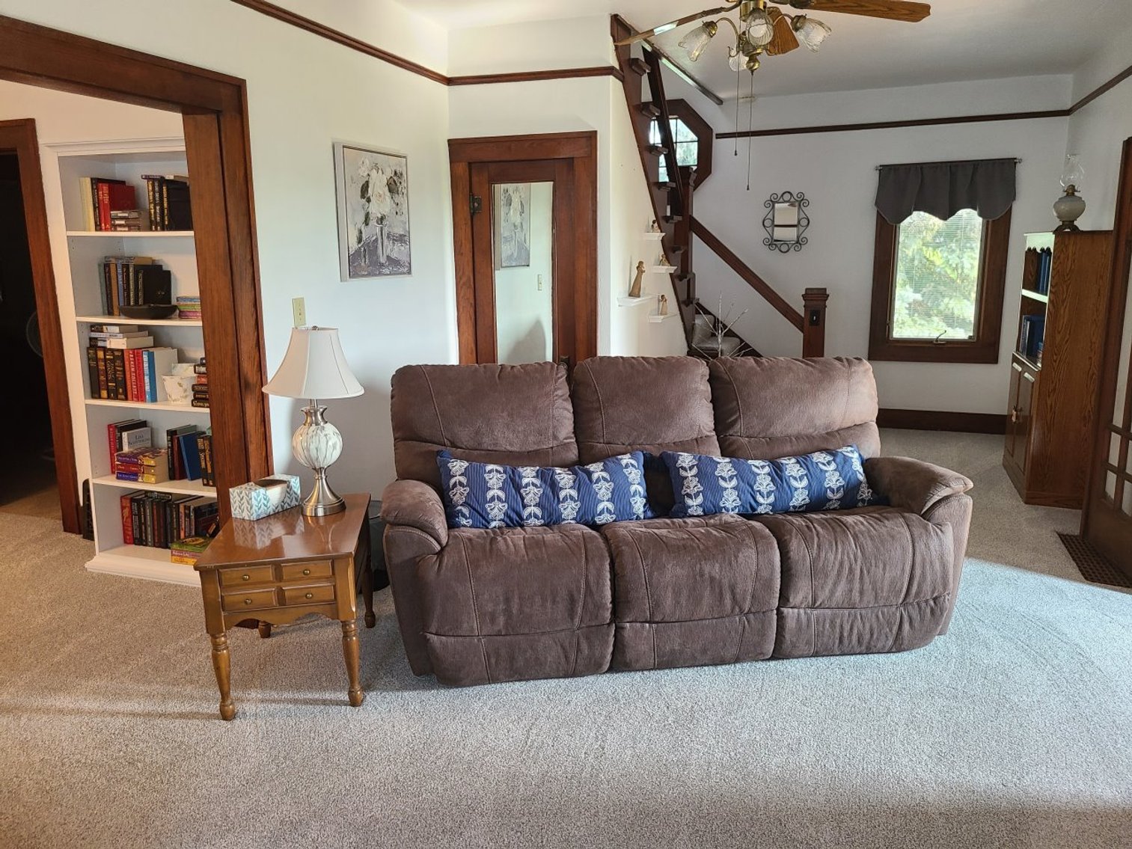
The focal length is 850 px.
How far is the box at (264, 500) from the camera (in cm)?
326.1
